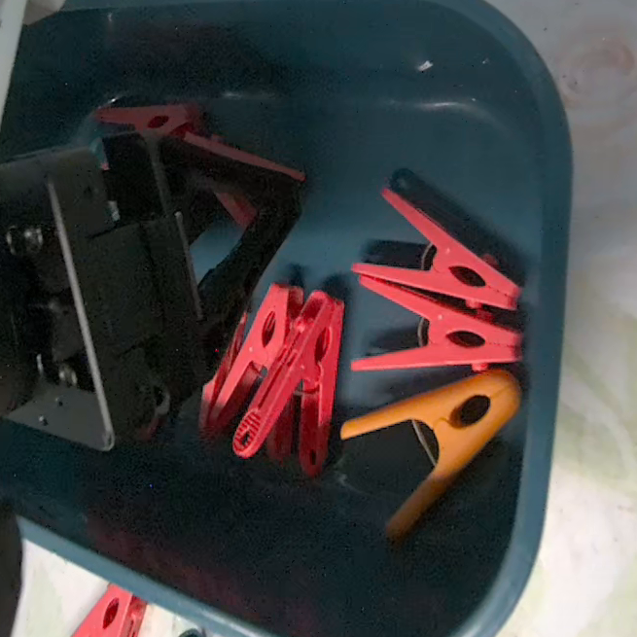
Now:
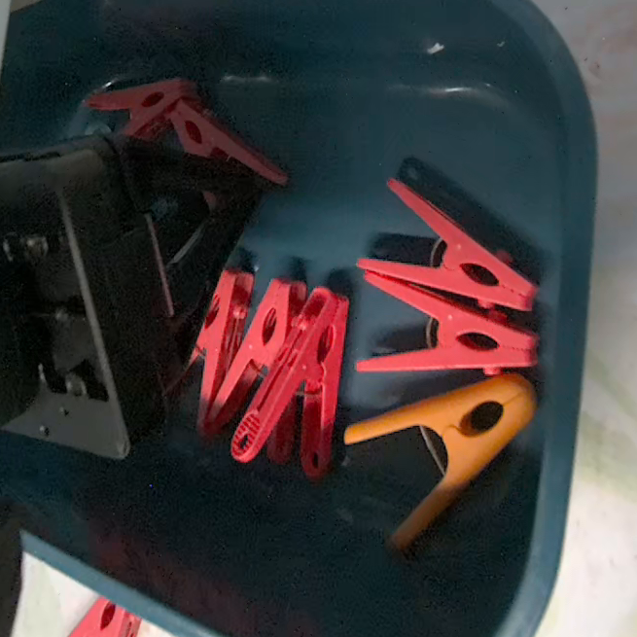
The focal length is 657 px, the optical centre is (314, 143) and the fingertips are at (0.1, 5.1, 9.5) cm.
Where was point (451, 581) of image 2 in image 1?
[442, 564]
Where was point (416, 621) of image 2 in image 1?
[408, 601]
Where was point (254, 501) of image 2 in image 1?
[254, 494]
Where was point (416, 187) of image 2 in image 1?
[407, 195]
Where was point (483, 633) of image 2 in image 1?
[469, 606]
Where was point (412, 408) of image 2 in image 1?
[405, 404]
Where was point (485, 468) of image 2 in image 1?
[474, 458]
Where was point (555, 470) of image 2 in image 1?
[536, 456]
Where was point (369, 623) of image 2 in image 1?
[363, 602]
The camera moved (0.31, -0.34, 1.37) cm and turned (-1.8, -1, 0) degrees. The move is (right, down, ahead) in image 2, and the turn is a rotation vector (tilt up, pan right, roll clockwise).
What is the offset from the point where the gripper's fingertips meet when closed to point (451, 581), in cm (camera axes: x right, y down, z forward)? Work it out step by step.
In image 1: (442, 564)
Lens distortion: small
Without the rotation = (442, 564) rotated by (1.8, 1, 0) degrees = (451, 537)
Parallax in y = 537 − 581 = -44 px
Pixels from centre = 537 − 143 = 394 px
Depth = (focal length × move down − pixels from centre × move ahead) ÷ parallax = (657 × (-0.34) − 394 × 1.37) ÷ (-44) = (-223.38 − 539.78) ÷ (-44) = -763.16 ÷ (-44) = 17.3 cm
Right of the camera ≈ 3.6 cm
Down from the camera ≈ 10.7 cm
Offset = (right, down, depth) − fingertips = (3.6, 10.7, 17.3) − (0.1, 5.1, 9.5) = (3.5, 5.6, 7.8) cm
Between the fingers? no
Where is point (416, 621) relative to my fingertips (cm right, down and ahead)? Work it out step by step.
In image 1: (408, 601)
Lens distortion: small
Without the rotation = (408, 601) rotated by (1.8, 1, 0) degrees = (418, 572)
Parallax in y = 572 − 621 = -49 px
Pixels from centre = 572 − 143 = 429 px
Depth = (focal length × move down − pixels from centre × move ahead) ÷ parallax = (657 × (-0.34) − 429 × 1.37) ÷ (-49) = (-223.38 − 587.73) ÷ (-49) = -811.11 ÷ (-49) = 16.6 cm
Right of the camera ≈ 2.6 cm
Down from the camera ≈ 11.3 cm
Offset = (right, down, depth) − fingertips = (2.6, 11.3, 16.6) − (0.1, 5.1, 9.5) = (2.5, 6.2, 7.1) cm
Between the fingers? no
